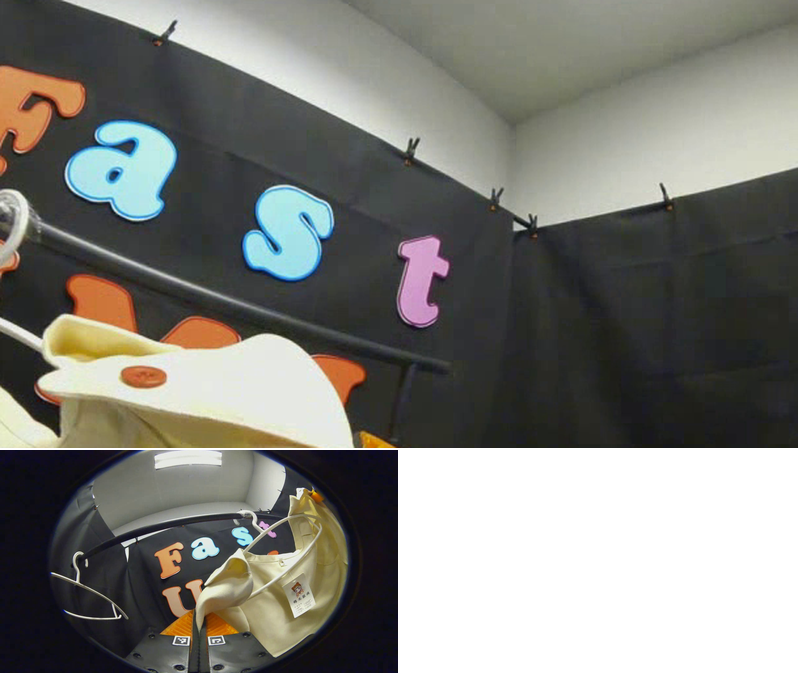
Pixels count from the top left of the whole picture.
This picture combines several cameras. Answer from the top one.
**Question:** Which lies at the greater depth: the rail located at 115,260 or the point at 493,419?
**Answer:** The point at 493,419.

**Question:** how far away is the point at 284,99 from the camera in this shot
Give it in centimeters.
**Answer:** 111.5 centimeters.

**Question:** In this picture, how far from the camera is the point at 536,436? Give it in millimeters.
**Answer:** 1109 millimeters.

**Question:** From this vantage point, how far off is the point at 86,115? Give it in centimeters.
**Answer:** 73.9 centimeters.

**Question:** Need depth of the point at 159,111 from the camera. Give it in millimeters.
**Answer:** 864 millimeters.

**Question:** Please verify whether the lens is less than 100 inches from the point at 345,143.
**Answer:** Yes.

